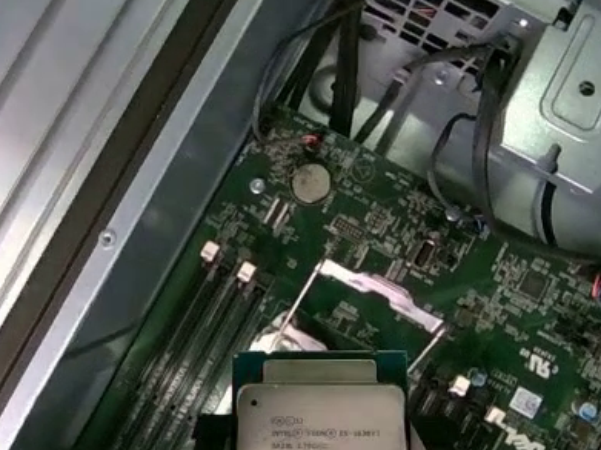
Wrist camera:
> In this picture, how far from the camera is pixel (120,60)? Reply in plain English.
Relative to the camera, pixel (120,60) sits at a depth of 343 millimetres.
> Determine whether pixel (375,218) is located at a distance greater than 160 millimetres from the camera.
yes
> Depth reading at pixel (129,430)? Reply in plain English.
Relative to the camera, pixel (129,430) sits at a depth of 308 millimetres.
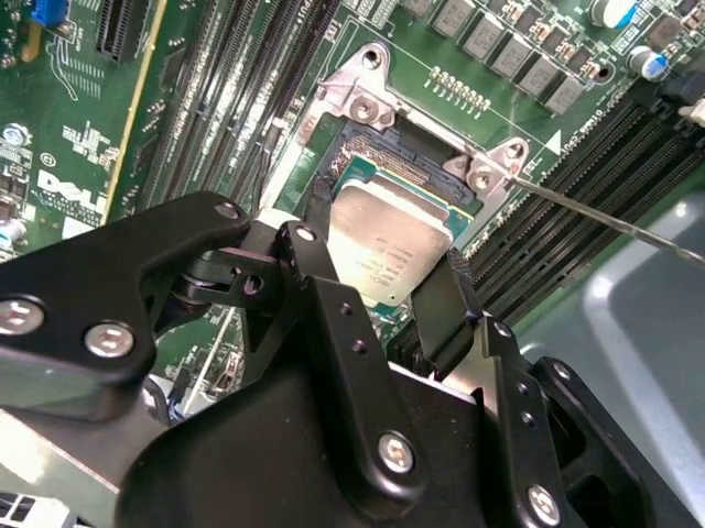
> In this picture, how far from the camera is pixel (88,119)? Reply in plain English.
Relative to the camera, pixel (88,119) sits at a depth of 145 millimetres.
> Determine whether pixel (445,359) is located at a distance greater than 200 millimetres from the camera.
no
> Depth reading at pixel (158,370)? Reply in plain English.
Relative to the camera, pixel (158,370) sits at a depth of 225 millimetres.
